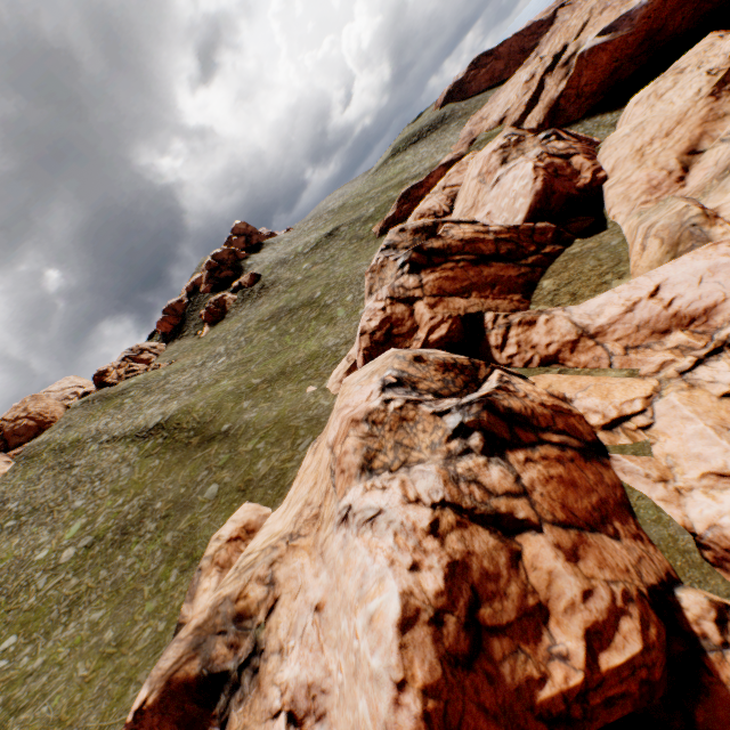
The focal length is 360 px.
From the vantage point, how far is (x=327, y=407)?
2689cm

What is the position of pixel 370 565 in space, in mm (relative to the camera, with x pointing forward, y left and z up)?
(9883, -139, -5420)

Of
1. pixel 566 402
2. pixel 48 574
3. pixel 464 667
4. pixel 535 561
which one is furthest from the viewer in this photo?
pixel 48 574

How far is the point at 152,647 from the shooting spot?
1873cm

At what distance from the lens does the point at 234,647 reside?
14.0 metres

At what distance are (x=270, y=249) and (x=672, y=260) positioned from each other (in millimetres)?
67917

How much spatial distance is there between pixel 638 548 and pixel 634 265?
1536 cm

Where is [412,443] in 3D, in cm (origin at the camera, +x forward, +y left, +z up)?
(1288, -167, -276)

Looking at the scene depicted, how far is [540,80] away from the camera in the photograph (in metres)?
47.2

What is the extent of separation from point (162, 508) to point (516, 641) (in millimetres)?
27043

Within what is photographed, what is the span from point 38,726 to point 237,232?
250ft

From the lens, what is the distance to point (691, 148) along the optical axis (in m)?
22.7

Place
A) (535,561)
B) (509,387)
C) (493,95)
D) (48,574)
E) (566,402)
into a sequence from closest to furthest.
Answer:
(535,561), (509,387), (566,402), (48,574), (493,95)

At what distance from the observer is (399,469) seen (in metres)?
12.4

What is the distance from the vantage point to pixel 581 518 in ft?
35.4

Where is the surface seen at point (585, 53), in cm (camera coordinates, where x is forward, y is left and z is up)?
(3678, -2224, 3144)

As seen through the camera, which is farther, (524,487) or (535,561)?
(524,487)

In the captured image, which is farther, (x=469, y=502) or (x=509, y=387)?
(x=509, y=387)

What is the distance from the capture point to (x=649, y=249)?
61.9ft

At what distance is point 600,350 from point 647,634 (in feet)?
39.5

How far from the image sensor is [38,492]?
1484 inches

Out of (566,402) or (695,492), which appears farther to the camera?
(566,402)

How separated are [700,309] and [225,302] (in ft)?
202
